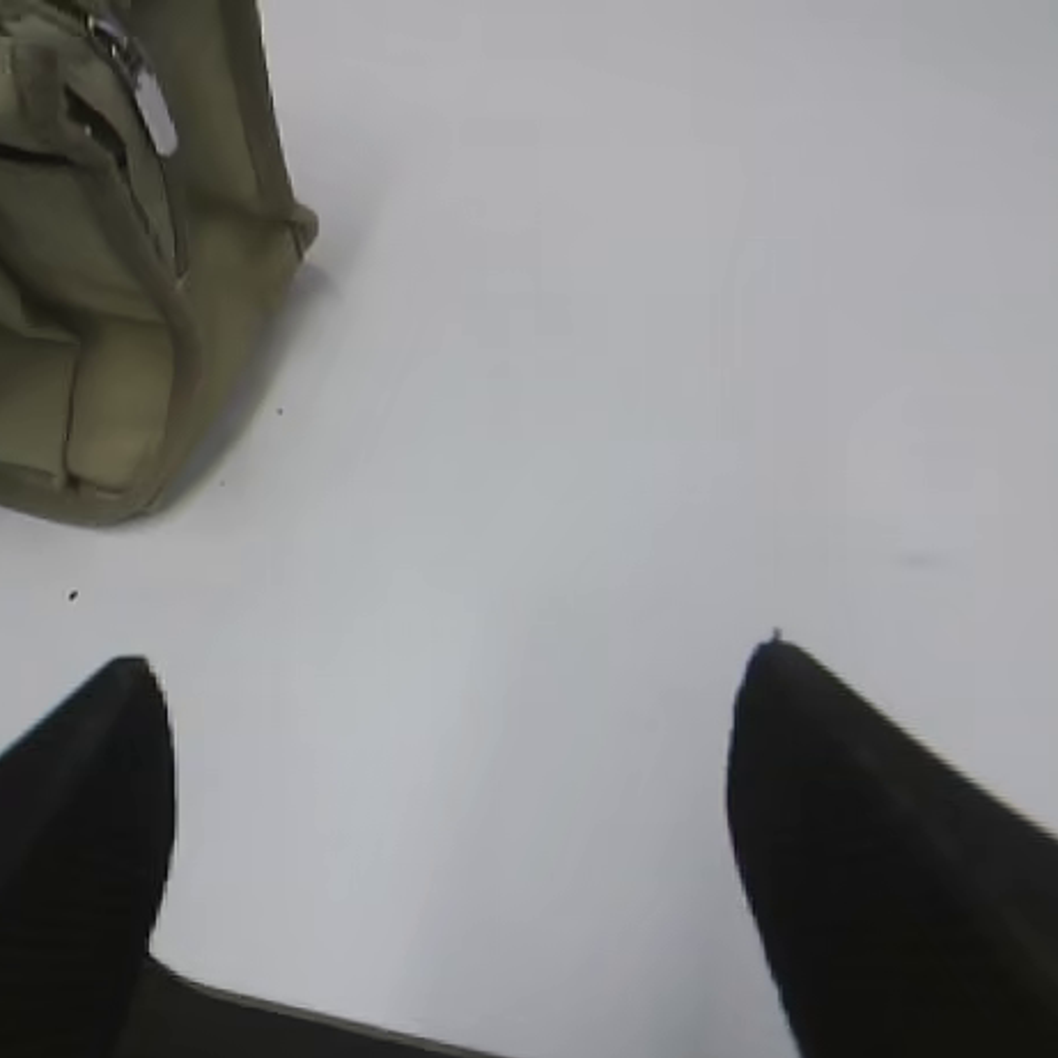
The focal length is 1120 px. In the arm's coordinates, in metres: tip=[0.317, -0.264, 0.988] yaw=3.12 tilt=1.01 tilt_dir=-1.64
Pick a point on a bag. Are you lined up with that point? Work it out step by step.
Bag: at (19, 230)
Going straight down, the gripper lands at: (387, 1052)
Error right in the picture ≈ -0.106 m
Error up in the picture ≈ 0.189 m
Picture right, in the arm's axes = (cos(yaw), sin(yaw)) = (cos(3.12), sin(3.12)) = (-1.000, 0.022)
Picture up, in the arm's axes = (-sin(yaw), cos(yaw)) = (-0.022, -1.000)
Move = error right × picture right + error up × picture up = -0.106 × (-1.000, 0.022) + 0.189 × (-0.022, -1.000) = (0.102, -0.191) m
New position = tip + move = (0.317, -0.264) + (0.102, -0.191) = (0.419, -0.455) m
Distance to move = √(0.102² + (-0.191)²) = 0.217 m
Lined up (within 0.02 m)? 0.217 ≥ 0.02, so no
